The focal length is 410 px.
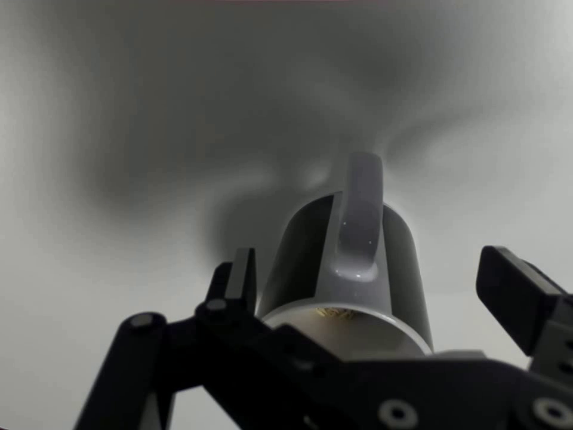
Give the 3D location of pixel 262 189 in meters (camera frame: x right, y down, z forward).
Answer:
(-0.016, -0.017, 0.264)

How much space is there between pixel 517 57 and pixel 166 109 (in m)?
0.19

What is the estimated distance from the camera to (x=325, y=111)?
0.23 meters

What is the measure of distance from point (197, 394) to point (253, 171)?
24.6 cm

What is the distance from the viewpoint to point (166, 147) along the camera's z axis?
0.26 metres

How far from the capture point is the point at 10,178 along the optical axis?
29.8 centimetres

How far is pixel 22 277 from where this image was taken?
350 mm

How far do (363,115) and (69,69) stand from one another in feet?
0.59

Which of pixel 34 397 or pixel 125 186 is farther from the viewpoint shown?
pixel 34 397

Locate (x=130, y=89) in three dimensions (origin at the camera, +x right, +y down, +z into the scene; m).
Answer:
(-0.094, -0.076, 0.246)

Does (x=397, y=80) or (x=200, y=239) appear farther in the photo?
(x=200, y=239)

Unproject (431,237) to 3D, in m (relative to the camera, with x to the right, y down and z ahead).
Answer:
(0.092, 0.015, 0.259)

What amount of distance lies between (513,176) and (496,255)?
0.10 m

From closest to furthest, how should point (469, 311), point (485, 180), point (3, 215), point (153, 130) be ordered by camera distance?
point (485, 180) → point (153, 130) → point (469, 311) → point (3, 215)

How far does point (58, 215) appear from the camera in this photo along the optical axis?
1.009 ft

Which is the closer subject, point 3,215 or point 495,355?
point 495,355

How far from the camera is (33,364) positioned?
1.360 ft

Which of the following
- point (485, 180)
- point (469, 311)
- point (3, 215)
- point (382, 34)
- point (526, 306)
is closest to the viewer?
point (526, 306)

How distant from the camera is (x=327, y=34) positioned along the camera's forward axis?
21.1cm

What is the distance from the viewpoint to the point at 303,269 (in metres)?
0.19

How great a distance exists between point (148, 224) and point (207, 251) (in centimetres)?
4.7

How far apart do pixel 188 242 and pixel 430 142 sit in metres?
0.18

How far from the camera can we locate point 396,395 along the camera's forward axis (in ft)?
0.26
